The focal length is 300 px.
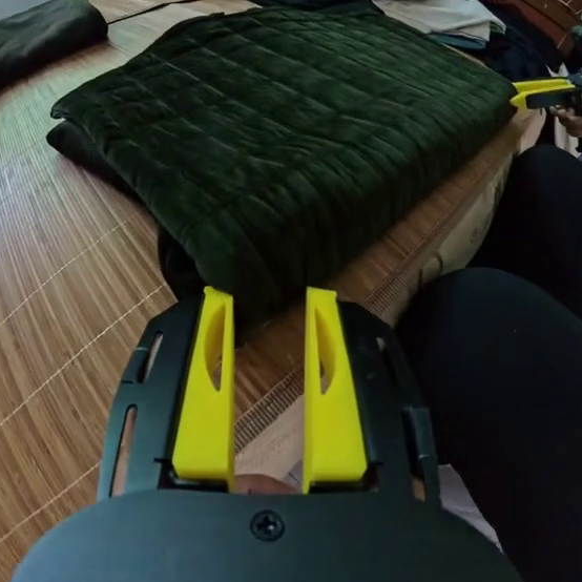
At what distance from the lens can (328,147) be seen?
0.856 feet

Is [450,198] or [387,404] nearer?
[387,404]

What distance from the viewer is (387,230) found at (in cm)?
27.7

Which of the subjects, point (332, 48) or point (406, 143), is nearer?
point (406, 143)

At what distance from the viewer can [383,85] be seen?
334 mm

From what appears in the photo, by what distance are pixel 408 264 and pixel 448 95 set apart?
31.6 cm

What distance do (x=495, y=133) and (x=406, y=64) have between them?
18.5 centimetres

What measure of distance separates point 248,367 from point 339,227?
12.6cm

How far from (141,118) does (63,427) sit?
11.39 inches

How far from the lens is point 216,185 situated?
0.700ft

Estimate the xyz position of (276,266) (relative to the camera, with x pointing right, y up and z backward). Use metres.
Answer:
(-0.009, 0.017, -0.198)

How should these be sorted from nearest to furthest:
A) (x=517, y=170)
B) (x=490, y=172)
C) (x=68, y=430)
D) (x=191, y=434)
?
(x=191, y=434), (x=68, y=430), (x=490, y=172), (x=517, y=170)

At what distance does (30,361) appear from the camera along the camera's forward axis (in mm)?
180

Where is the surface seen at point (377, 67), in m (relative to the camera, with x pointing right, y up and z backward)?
(0.134, 0.328, -0.357)

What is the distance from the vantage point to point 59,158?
0.266m

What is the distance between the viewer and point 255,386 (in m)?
0.203

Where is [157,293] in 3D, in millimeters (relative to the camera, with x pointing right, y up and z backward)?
(-106, -2, -220)

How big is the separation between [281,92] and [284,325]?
0.862 ft

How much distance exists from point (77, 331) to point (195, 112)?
0.239m

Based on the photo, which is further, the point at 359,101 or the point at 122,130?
the point at 359,101

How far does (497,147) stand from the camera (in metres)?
0.384

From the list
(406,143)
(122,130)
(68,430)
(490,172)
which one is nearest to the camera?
(68,430)

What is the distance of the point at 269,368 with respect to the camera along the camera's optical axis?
0.210m
